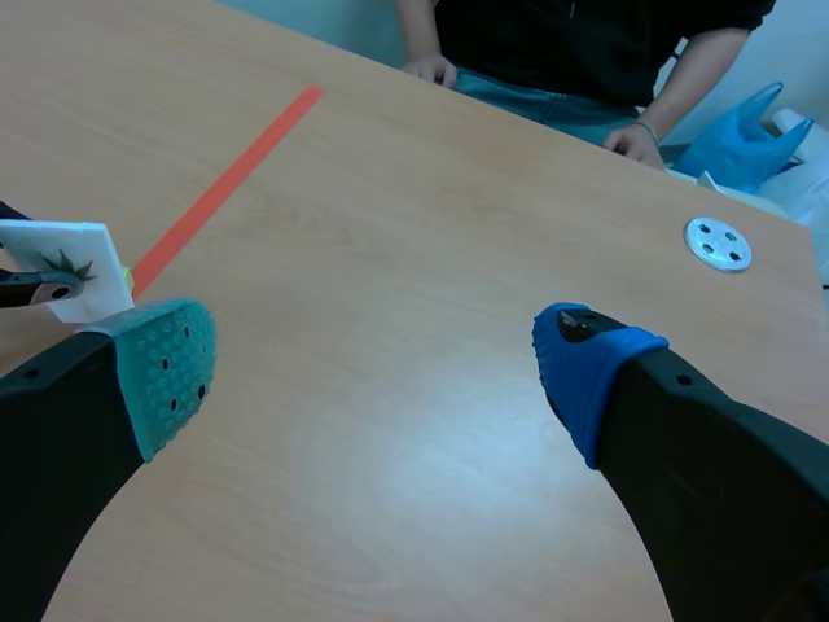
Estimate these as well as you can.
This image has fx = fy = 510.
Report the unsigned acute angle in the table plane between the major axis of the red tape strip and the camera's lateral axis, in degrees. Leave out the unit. 70
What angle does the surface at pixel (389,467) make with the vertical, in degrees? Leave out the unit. 90
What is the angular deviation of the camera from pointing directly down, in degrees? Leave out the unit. 36
